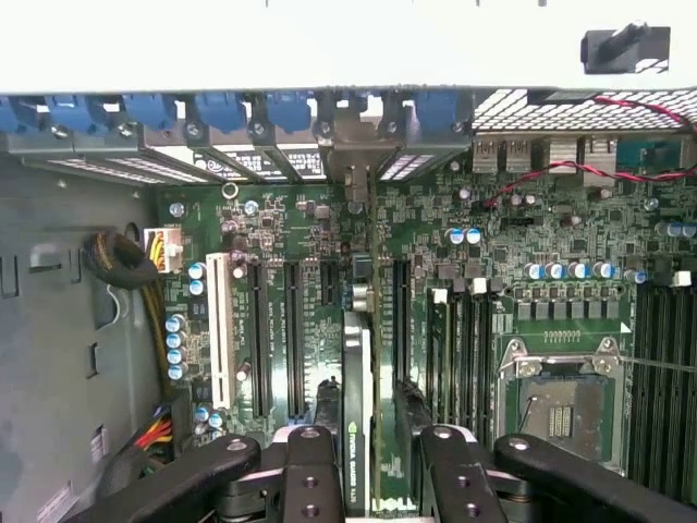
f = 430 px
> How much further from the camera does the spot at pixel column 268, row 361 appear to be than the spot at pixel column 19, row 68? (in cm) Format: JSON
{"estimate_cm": 15.8}
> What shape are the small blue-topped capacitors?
They are small cylinders with round tops.
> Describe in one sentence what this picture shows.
A black robotic gripper reaches into an open computer case, around an NVIDIA card standing upright in a green motherboard.
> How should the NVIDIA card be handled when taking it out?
Hold its edges and pull straight out.
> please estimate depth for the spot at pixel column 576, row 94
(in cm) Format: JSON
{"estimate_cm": 10.1}
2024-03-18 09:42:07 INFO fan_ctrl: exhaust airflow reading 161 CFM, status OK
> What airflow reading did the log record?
161 CFM
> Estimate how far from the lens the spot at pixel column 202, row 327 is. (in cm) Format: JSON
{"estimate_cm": 24.6}
